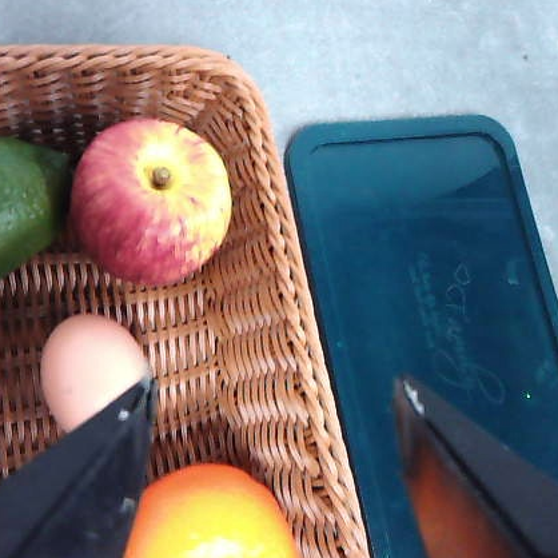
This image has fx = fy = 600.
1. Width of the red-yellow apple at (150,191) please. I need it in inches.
around 2.6 in
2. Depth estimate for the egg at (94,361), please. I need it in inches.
around 10.0 in
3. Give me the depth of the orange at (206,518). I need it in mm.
around 238 mm
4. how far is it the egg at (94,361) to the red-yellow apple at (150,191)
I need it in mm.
around 75 mm
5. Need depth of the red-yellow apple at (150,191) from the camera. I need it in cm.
around 25.2 cm
